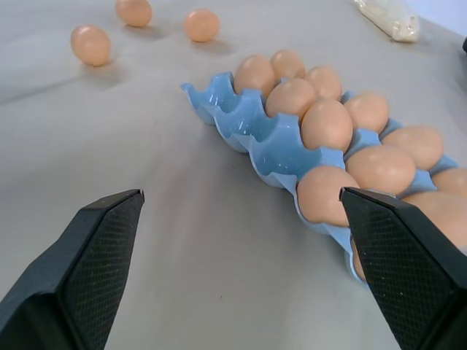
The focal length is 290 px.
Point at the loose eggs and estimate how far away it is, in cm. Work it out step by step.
Pixel: (91, 44)
Edges: (71, 45), (110, 45)
Apparent size = 110 − 71 = 39 px
Real size ≈ 3.8 cm
Depth = focal length × real size ÷ apparent size = 290 × 3.8 ÷ 39 = 28.3 cm
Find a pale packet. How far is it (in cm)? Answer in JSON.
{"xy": [390, 17], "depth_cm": 52.3}
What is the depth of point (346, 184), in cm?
18.0
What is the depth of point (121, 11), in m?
0.373
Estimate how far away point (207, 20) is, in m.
0.367
